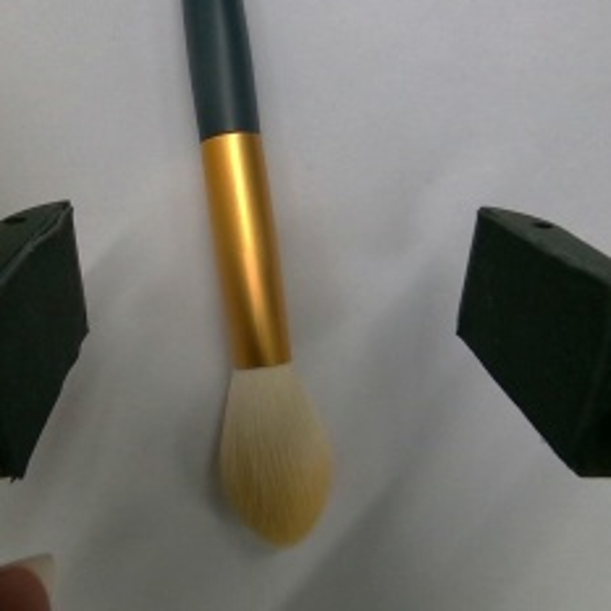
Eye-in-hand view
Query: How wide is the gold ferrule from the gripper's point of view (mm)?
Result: about 12 mm
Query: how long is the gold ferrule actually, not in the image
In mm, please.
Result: about 47 mm
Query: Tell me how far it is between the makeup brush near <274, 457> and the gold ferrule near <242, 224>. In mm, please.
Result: about 46 mm
